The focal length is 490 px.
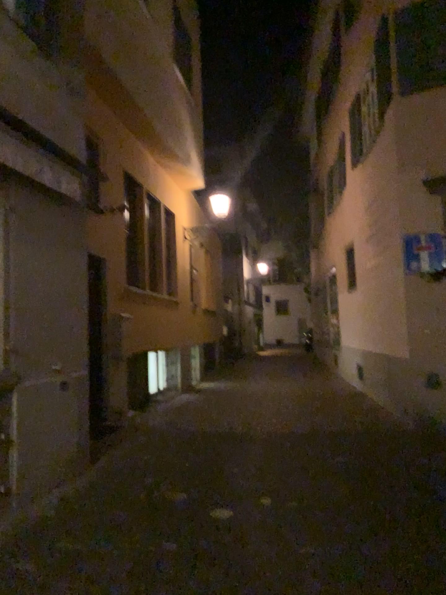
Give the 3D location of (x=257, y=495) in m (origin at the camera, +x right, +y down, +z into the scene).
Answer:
(0.31, 1.76, 4.21)

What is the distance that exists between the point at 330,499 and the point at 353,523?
0.46 metres

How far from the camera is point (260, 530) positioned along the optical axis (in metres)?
3.55

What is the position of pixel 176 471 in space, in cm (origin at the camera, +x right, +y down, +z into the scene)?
(-45, 179, 484)

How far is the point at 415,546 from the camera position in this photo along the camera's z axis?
323cm

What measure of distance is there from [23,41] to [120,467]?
411 centimetres

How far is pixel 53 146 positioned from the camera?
4.45 metres

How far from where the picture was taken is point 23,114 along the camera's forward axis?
4.29 meters

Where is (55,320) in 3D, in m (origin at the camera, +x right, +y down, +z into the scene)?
(-1.60, 0.29, 4.68)

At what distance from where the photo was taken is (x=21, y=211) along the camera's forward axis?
4195mm

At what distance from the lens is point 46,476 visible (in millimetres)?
4285

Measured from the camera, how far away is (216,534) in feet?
11.4

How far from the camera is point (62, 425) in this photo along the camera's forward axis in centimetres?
464

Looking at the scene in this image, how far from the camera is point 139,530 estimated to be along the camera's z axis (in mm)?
3527
